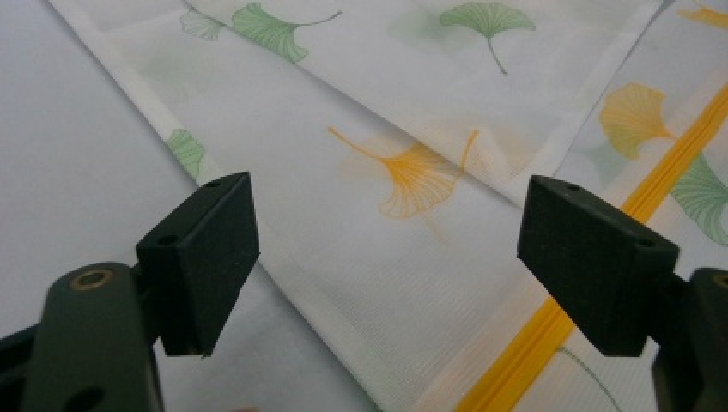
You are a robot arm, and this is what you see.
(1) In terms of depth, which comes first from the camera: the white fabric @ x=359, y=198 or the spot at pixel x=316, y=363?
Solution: the spot at pixel x=316, y=363
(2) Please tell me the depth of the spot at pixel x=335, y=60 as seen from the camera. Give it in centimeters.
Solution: approximately 19.2 cm
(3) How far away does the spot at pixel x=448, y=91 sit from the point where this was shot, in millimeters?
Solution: approximately 188 mm
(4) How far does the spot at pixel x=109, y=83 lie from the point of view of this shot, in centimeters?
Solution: approximately 17.2 cm
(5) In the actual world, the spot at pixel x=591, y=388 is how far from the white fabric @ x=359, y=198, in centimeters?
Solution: approximately 10.1 cm
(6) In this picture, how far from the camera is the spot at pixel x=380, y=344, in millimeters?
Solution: approximately 120 mm
